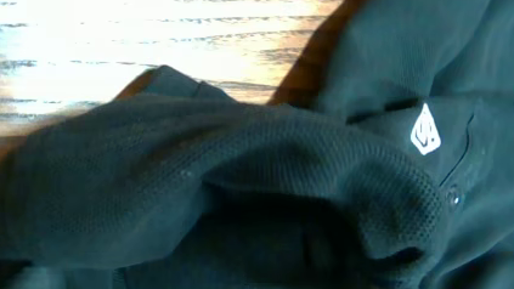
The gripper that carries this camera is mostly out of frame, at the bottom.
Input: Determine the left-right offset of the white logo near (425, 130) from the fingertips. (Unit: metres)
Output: The lateral move that lines the hand up with the white logo near (425, 130) is 0.102 metres to the right.
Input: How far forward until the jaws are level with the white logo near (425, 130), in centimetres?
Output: Along the tool axis, the white logo near (425, 130) sits beyond the tool tip by 9.1 centimetres.
